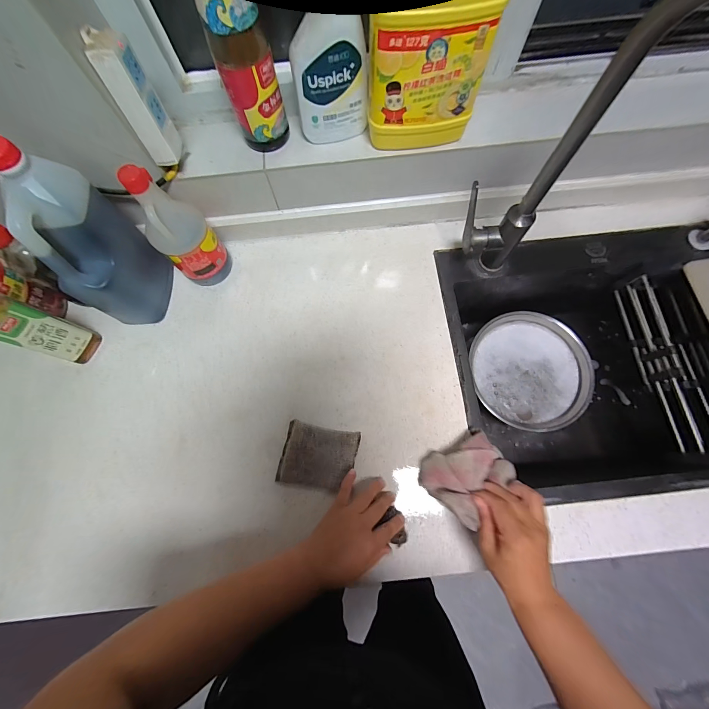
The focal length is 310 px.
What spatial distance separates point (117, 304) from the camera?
503mm

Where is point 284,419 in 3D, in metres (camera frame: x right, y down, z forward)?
(-0.115, 0.105, 0.510)

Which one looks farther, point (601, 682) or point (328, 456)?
point (328, 456)

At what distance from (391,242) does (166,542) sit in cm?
62.7

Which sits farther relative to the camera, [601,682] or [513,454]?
[513,454]

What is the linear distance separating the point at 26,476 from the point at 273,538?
42.2 centimetres

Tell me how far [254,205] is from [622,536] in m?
0.781

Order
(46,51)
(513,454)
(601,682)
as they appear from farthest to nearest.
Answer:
(513,454) → (46,51) → (601,682)

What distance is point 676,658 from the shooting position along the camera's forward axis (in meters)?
1.027

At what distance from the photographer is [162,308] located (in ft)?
1.855

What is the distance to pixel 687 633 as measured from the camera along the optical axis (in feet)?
3.434

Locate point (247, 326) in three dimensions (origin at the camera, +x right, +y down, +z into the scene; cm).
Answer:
(-19.0, -4.9, 55.8)

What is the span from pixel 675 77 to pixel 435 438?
0.728 m

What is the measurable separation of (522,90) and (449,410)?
0.536 m

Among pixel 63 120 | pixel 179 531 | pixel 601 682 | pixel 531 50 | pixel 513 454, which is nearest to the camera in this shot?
pixel 601 682

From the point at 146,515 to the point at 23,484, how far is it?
22.6cm

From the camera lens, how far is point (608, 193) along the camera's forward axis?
0.602m

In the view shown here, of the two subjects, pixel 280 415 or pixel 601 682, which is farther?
pixel 280 415

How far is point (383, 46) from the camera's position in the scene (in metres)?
0.354

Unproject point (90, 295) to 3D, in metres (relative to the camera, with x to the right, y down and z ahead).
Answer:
(-0.399, -0.089, 0.473)

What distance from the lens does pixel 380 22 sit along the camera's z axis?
0.341 meters

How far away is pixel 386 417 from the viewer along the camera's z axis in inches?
20.08

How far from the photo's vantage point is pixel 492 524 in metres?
0.376
